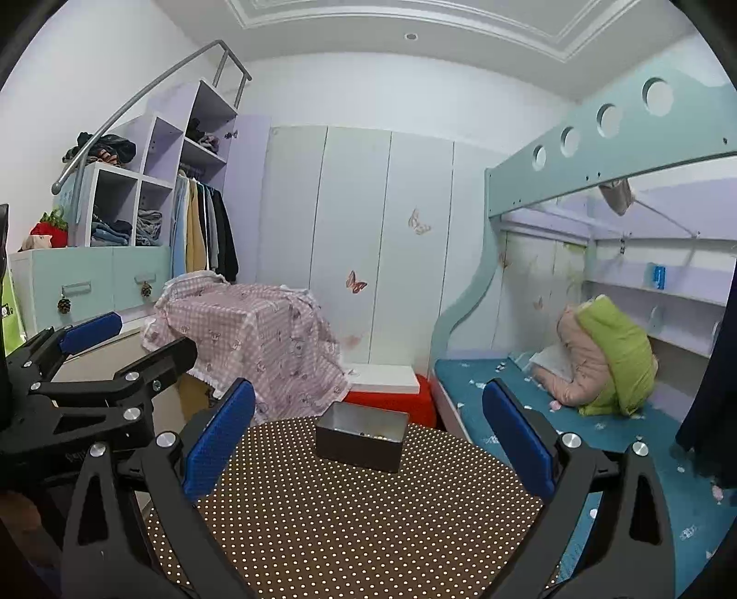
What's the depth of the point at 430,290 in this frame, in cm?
Its depth is about 168.7 cm.
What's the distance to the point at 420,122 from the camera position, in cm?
Looks like 154.7 cm.
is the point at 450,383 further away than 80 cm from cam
yes
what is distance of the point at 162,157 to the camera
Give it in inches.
Depth: 38.8 in.
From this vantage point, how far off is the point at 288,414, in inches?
46.4 in, roughly.
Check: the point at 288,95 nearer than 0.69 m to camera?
no
